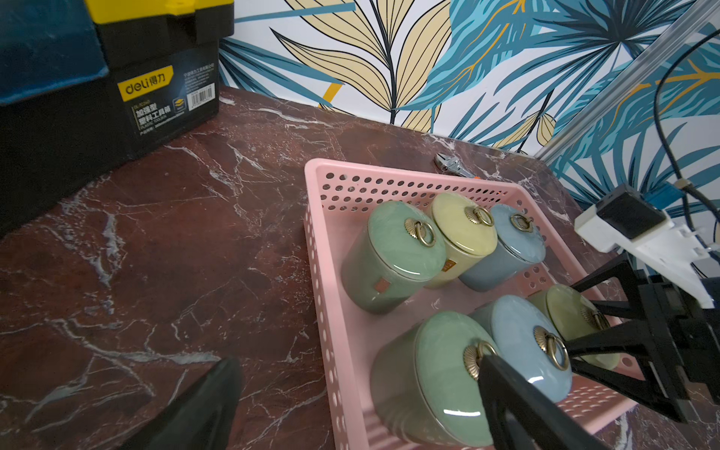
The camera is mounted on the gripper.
Robot, how far forward along the gripper's axis is the green-lidded canister at <576, 317> from your fingertips (centimeters)? Format: JSON
Answer:
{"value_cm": 11.7}
How far is the green canister at <396, 257> in front of your fingers, counting only the gripper's forward direction (centimeters)? Format: JSON
Answer:
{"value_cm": 11.3}
To center the gripper on the green canister at <396, 257>, go left or right? Format: JSON
Answer:
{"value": "right"}
Would the hand remain short of the pink basket at <348, 188> following a 40 cm forward move along its axis? Format: JSON
Answer:
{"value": false}
State the lateral offset of the pink basket at <348, 188> with respect to the gripper tips. (Unit: centimeters) Format: JSON Use signs: + is right.
Answer:
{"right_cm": -1.2}
Is the gripper currently to the right of the green-lidded canister at <576, 317>, so that it must move left? Format: JSON
Answer:
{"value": false}
